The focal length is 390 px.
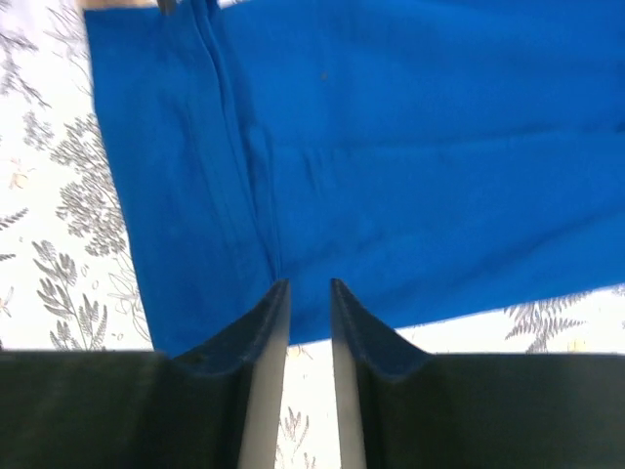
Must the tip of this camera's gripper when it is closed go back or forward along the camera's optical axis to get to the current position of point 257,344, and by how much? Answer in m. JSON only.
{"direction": "back", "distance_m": 0.065}

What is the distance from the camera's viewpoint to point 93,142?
220mm

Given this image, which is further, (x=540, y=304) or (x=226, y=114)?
(x=540, y=304)

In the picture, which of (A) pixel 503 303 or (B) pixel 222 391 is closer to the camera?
(B) pixel 222 391

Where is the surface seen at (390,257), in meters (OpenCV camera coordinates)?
(0.047, 0.011, 0.235)

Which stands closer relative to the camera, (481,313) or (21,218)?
(21,218)

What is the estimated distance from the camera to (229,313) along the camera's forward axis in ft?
0.75

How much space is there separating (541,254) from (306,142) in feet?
0.54

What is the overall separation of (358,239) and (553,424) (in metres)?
0.20

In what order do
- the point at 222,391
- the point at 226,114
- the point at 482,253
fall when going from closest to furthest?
the point at 222,391, the point at 226,114, the point at 482,253

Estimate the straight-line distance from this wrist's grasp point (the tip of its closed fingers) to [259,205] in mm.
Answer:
89

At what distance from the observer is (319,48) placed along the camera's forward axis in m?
0.22

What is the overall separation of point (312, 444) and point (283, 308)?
17.2 cm

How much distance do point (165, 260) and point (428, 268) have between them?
15.7 cm

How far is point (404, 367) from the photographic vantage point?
68 mm

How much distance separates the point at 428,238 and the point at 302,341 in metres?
0.10

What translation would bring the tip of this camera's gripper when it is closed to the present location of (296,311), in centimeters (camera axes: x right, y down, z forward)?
(-0.9, 2.5, 8.4)

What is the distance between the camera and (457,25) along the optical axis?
8.94 inches

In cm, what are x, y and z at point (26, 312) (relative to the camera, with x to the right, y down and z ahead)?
(-17.0, 4.3, 22.5)

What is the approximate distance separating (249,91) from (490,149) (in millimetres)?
150

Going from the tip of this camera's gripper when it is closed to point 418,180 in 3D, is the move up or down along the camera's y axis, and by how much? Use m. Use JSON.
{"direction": "up", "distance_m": 0.055}

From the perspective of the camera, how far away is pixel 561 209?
9.49 inches

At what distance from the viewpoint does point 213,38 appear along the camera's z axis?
21.6cm

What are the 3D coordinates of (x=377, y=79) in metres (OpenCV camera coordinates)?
(0.038, -0.094, 0.227)

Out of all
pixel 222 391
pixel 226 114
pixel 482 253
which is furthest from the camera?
pixel 482 253

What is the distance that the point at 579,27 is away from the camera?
0.771 ft

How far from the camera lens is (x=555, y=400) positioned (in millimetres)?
32
